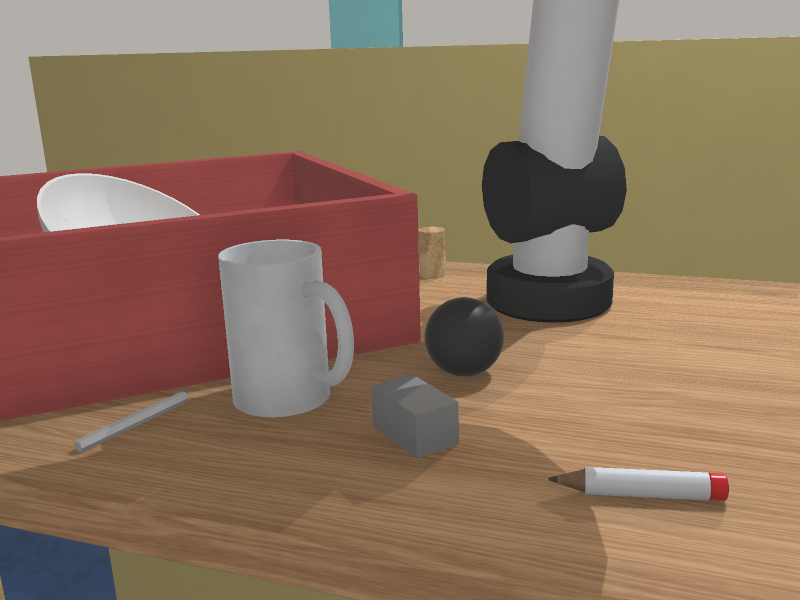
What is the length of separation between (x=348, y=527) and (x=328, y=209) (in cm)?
25.7

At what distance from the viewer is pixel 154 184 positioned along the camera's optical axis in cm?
81.4

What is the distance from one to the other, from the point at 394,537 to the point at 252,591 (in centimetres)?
122.5

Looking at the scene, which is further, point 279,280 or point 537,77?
point 537,77

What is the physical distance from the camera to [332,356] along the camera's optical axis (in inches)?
24.58

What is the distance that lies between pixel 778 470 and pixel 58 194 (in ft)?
1.960

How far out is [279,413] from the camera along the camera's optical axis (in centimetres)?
53.0

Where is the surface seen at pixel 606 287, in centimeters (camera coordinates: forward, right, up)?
(69.5, 17.7, 1.1)

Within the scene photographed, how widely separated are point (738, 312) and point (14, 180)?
668 mm

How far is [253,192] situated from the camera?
85.7 cm

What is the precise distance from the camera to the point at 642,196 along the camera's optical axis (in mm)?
1068

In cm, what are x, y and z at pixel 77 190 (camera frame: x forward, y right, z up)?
(72.8, -29.0, 9.8)

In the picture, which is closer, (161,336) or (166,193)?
(161,336)

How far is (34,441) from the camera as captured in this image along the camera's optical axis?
508 millimetres

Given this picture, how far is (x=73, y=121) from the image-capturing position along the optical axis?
1.329 m

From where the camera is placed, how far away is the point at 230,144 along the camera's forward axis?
1.246 metres
